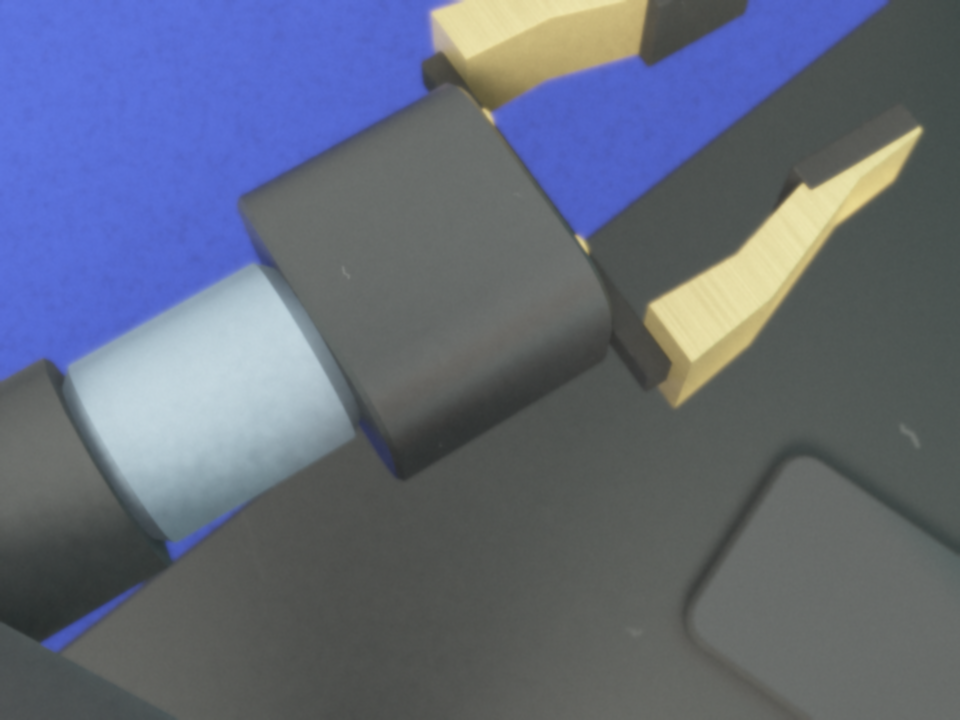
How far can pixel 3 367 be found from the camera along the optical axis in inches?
47.11

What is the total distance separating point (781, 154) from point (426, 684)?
230mm

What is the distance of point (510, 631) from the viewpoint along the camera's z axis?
417 millimetres

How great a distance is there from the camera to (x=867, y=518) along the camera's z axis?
42.5cm

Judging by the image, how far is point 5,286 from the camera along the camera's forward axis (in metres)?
1.218

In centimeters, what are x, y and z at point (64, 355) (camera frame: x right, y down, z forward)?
(-39.4, -0.4, 120.3)

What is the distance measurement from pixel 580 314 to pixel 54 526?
0.104 metres

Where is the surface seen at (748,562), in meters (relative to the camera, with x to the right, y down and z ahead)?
(0.089, 0.067, 0.419)

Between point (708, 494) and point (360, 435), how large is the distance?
0.395 ft

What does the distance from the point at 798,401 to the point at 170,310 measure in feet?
0.857

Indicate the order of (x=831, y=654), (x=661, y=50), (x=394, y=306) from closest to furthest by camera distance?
(x=394, y=306) < (x=661, y=50) < (x=831, y=654)

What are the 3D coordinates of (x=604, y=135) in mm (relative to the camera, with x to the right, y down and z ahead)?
(127, -229, 1293)

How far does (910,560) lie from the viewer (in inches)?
16.62

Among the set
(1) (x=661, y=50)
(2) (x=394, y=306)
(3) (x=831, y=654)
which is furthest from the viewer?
(3) (x=831, y=654)

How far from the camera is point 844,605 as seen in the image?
417 mm

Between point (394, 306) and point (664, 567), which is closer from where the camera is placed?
point (394, 306)

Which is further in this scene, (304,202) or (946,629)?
(946,629)

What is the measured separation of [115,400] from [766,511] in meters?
0.254

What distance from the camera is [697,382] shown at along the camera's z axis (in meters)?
0.262

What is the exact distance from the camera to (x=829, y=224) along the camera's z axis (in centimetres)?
26.3

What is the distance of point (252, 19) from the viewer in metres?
1.308

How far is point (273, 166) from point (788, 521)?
93.0 centimetres

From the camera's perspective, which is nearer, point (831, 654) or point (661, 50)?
point (661, 50)
